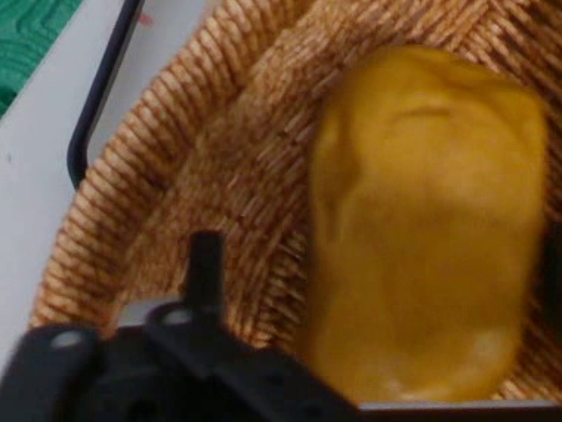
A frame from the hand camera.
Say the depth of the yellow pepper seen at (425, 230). 18.9cm
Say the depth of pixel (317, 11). 19.9cm
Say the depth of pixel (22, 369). 12.7cm
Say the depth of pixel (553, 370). 21.3cm
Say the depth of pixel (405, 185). 18.9cm
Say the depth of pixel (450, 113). 19.2cm
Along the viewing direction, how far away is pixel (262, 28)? 18.4cm
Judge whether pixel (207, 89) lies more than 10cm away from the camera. yes
